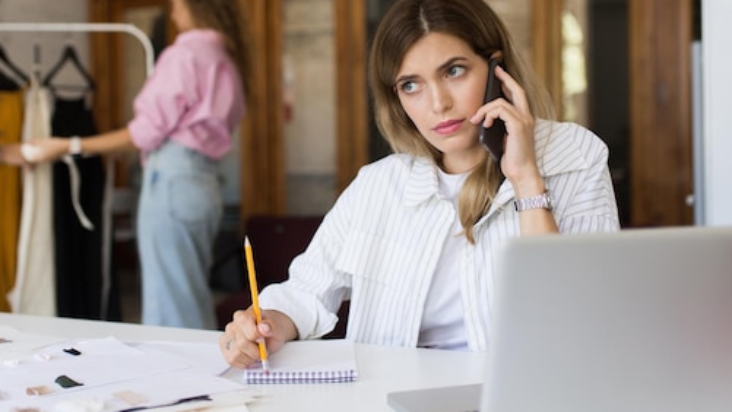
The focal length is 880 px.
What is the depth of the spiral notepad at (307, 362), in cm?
125.0
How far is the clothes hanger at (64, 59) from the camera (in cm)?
388.6
